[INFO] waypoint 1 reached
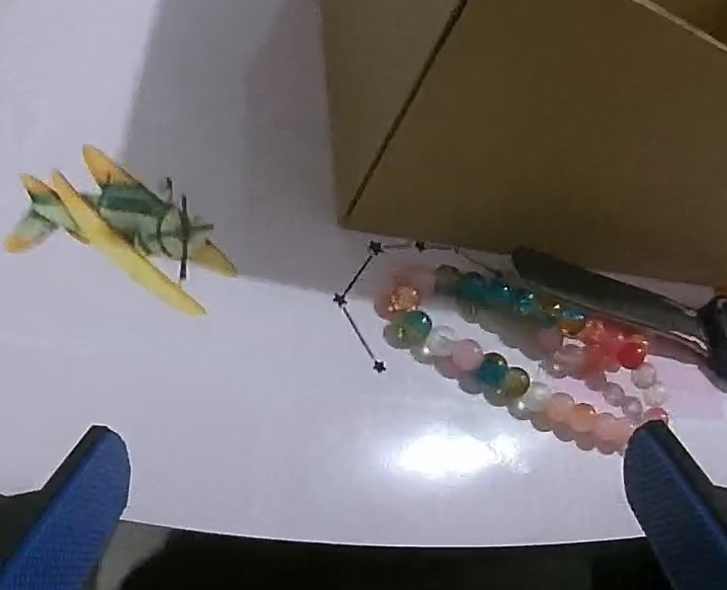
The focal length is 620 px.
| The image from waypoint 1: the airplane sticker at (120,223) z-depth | 176 mm |
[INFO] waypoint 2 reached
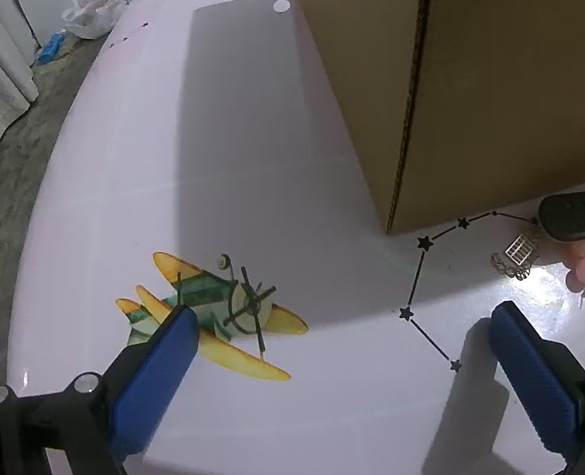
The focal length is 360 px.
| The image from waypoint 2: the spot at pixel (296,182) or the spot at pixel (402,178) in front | the spot at pixel (402,178) |
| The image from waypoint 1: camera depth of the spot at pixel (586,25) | 142 mm |
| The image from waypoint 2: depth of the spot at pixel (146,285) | 129 mm |
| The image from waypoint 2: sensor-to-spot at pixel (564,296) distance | 105 mm |
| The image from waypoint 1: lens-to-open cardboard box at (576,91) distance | 161 mm |
